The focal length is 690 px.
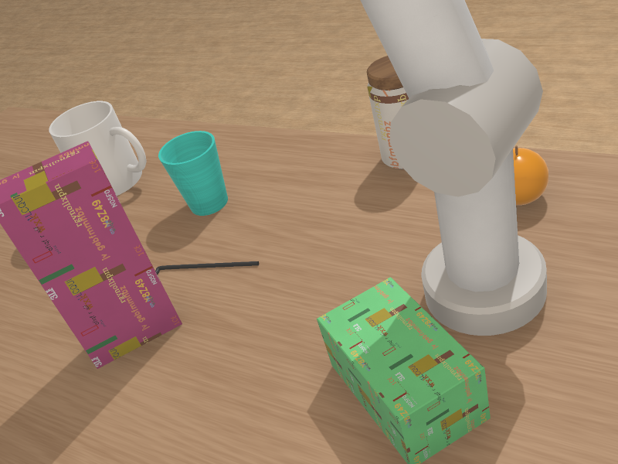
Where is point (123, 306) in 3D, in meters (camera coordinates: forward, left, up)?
(0.657, 0.178, -0.071)

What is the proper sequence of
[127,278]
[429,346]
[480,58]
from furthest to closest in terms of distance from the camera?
[127,278] → [429,346] → [480,58]

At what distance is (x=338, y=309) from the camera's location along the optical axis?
576 millimetres

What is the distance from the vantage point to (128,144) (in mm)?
926

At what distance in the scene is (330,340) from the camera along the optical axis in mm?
566

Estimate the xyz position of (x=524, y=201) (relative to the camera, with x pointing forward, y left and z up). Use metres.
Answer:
(0.697, -0.219, 0.031)

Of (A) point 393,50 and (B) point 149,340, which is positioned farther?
(B) point 149,340

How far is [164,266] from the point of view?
0.774m

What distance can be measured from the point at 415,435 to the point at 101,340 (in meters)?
0.328

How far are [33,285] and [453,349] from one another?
0.527 m

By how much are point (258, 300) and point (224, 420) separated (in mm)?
143

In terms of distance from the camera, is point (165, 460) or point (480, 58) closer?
point (480, 58)

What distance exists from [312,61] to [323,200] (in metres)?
2.204

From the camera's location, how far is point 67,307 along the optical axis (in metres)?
0.630

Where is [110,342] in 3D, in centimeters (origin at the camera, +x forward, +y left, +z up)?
(67.1, 19.4, -10.9)

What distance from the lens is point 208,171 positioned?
2.627 feet

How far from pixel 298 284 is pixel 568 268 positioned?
0.262 metres

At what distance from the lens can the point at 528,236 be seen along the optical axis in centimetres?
68.2

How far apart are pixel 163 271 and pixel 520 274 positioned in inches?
15.43

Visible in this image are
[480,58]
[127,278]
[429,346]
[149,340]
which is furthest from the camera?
[149,340]

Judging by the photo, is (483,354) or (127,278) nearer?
(483,354)

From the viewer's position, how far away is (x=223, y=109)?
2.756m

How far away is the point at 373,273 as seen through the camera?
0.693 metres
